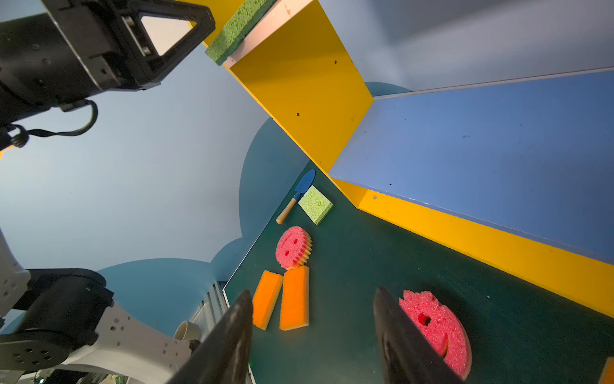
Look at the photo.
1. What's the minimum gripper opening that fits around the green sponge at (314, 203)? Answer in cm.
7.0 cm
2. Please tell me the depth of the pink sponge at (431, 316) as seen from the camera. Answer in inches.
11.8 in
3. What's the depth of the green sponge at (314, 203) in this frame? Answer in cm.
63.0 cm
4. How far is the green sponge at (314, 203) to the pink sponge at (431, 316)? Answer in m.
0.380 m
